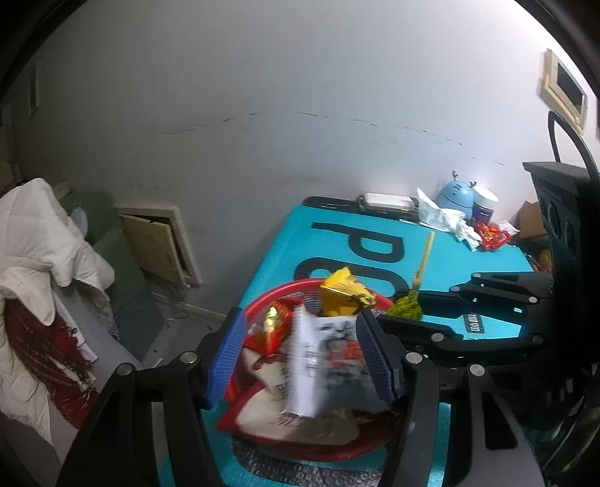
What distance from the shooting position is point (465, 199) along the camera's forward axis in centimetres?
39.5

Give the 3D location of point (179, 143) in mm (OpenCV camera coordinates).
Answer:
(-339, -315, 537)

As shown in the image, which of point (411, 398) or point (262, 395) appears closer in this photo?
point (411, 398)

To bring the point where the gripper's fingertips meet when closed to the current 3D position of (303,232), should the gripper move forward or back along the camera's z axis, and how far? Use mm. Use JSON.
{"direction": "forward", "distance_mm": 276}

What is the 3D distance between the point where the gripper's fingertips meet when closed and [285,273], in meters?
0.196

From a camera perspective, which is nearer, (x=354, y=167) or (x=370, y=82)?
(x=370, y=82)

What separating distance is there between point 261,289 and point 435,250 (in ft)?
1.043

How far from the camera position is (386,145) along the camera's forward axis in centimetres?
44.1

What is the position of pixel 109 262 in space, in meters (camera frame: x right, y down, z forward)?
(-0.698, 0.030, 0.638)

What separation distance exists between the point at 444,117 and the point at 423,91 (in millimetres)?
73

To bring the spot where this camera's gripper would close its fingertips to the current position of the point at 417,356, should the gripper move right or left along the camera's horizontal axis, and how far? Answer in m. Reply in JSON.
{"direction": "right", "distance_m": 0.046}

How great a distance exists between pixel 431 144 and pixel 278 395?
1.752 feet

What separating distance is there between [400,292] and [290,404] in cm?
24.4

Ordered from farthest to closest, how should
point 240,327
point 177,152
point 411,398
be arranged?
point 177,152
point 240,327
point 411,398

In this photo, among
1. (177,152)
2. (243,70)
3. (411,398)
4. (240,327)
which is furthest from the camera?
(177,152)

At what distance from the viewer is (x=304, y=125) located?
17.99 inches

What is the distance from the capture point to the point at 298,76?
38.6 cm

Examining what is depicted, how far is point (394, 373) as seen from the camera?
68 mm

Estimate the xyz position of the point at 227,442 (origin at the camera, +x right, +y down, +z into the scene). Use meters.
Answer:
(-0.065, 0.172, 0.149)

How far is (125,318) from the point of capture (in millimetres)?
741

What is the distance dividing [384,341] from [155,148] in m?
0.766

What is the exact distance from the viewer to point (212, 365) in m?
0.071

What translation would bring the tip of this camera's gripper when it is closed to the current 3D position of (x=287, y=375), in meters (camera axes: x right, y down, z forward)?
(-0.007, 0.043, 0.001)

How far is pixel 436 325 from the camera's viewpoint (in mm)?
110

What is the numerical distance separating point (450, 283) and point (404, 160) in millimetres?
292

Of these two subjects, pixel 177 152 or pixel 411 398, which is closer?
pixel 411 398

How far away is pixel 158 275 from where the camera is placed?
0.933 m
